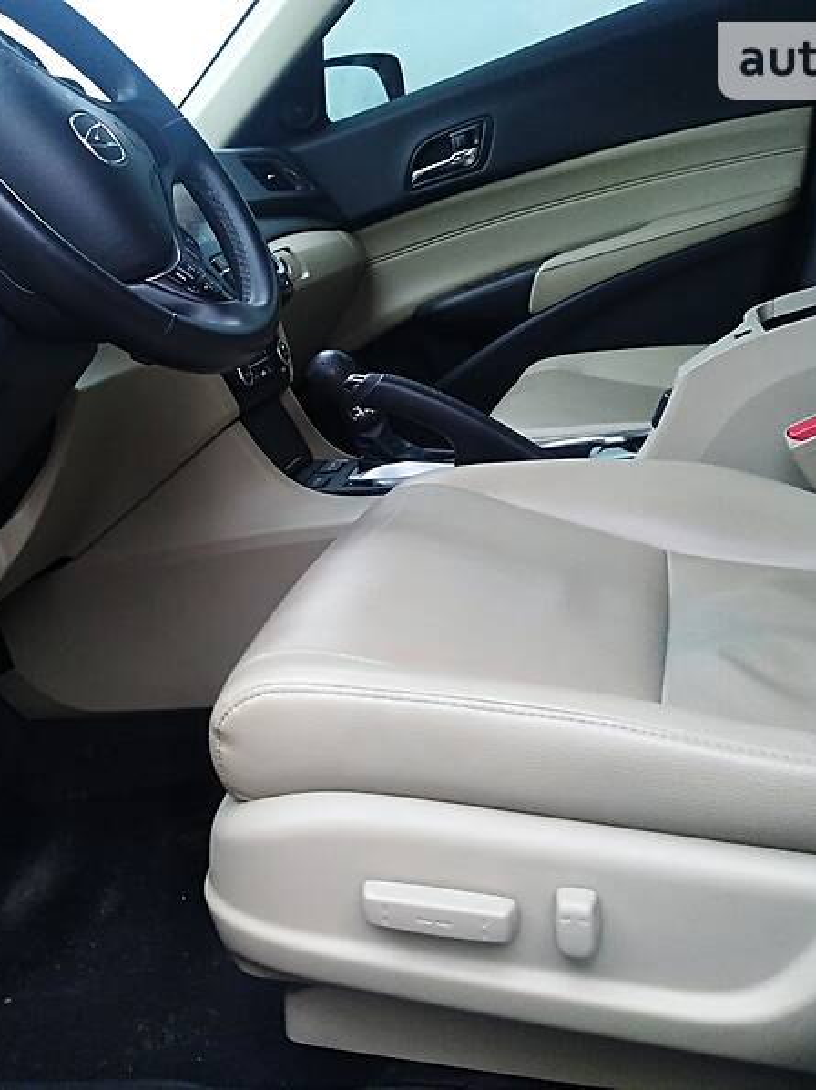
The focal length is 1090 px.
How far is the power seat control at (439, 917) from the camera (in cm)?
54.0
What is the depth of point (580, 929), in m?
0.506
